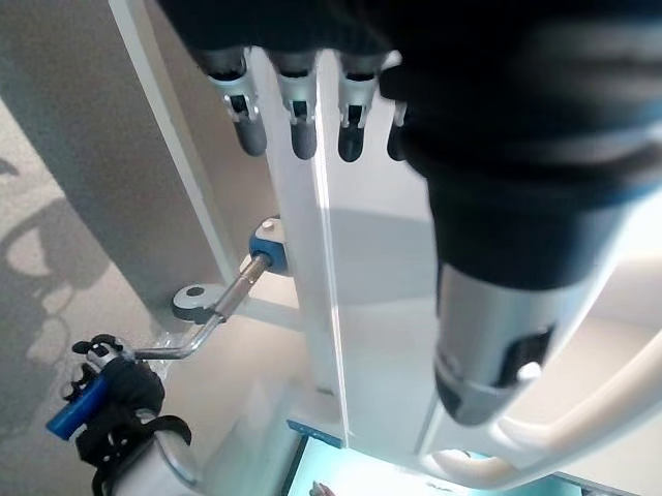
- the spot at pixel (x=446, y=338) vs the spot at pixel (x=35, y=367) farther: spot at pixel (x=35, y=367)
- depth gap the spot at pixel (x=166, y=285) vs the spot at pixel (x=461, y=319) (mm): 622
- the spot at pixel (x=519, y=250) distance from viewpoint (mm): 63
- the spot at pixel (x=563, y=210) z-depth (mm): 55
- est. distance the spot at pixel (x=519, y=250) to the spot at pixel (x=166, y=285) (mm): 763
- lens-to-spot at pixel (x=479, y=239) distance (mm): 65
- 3D dist the spot at pixel (x=479, y=239) to the spot at pixel (x=461, y=319) (mm): 26
